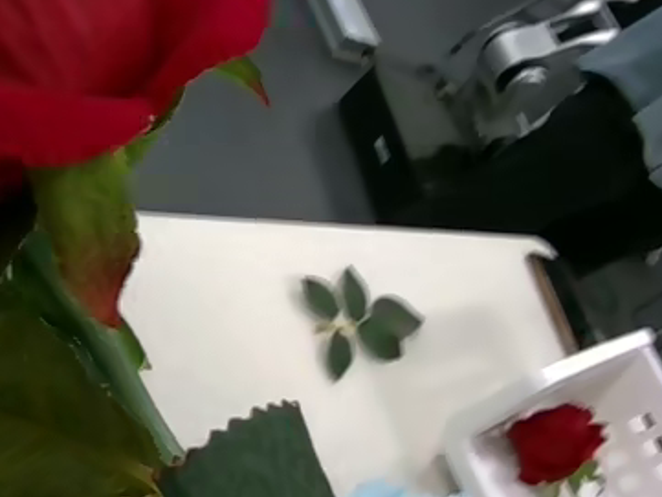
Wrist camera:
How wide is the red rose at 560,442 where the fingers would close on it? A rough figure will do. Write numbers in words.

six centimetres

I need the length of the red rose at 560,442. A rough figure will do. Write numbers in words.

eight centimetres

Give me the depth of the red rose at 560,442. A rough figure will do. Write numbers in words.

sixty-two centimetres

